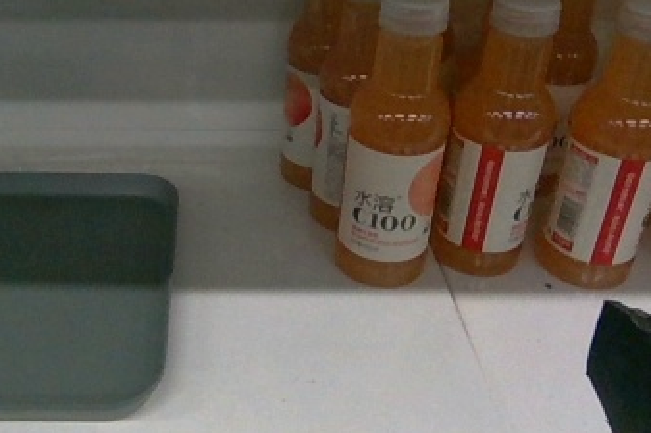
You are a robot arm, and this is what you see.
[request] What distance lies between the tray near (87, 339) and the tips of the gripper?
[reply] approximately 39.2 cm
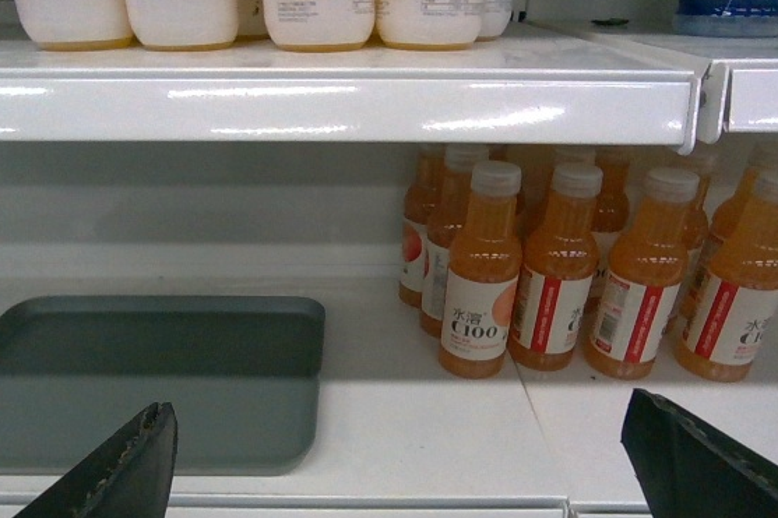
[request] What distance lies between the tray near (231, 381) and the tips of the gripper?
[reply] approximately 43.7 cm
